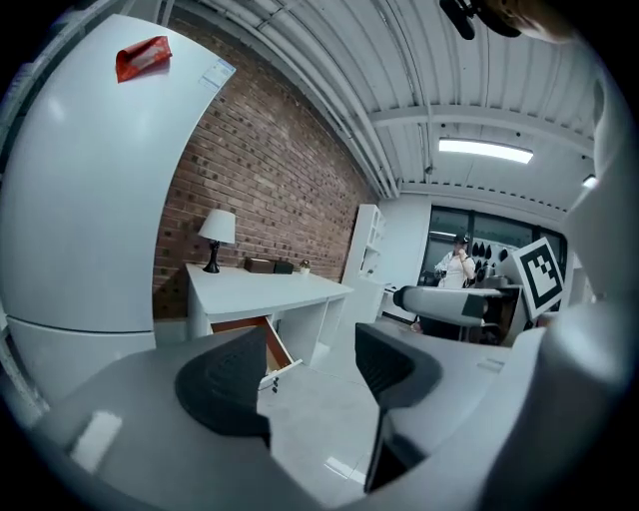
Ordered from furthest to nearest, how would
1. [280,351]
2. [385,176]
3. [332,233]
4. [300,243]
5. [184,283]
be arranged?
[385,176]
[332,233]
[300,243]
[184,283]
[280,351]

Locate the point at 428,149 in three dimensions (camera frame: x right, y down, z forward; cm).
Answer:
(180.5, -169.1, 181.9)

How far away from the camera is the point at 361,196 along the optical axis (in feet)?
8.39

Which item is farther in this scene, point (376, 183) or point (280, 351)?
point (376, 183)

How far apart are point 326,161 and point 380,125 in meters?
0.92

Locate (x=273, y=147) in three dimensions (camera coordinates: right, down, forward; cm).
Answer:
(-36.3, -87.1, 105.9)

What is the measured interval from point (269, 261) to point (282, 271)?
0.17 m

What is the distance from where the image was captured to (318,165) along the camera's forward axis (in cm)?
151.8

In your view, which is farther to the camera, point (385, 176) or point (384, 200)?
point (384, 200)

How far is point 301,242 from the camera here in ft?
5.14

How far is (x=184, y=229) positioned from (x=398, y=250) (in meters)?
3.43

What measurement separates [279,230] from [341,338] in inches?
61.22

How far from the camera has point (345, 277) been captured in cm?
236.9

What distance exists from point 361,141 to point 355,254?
162.9 centimetres

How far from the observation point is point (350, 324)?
221.0 centimetres

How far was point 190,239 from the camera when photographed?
29.85 inches

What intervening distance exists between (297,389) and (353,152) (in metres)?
2.87

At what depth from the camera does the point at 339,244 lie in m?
2.23

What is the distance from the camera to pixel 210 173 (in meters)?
0.76

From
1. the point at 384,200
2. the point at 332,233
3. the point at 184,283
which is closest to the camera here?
the point at 184,283

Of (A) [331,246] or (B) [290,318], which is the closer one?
(B) [290,318]

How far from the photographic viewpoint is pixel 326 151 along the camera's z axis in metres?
1.59

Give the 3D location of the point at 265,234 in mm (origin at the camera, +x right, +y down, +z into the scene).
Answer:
(-432, -159, 1199)
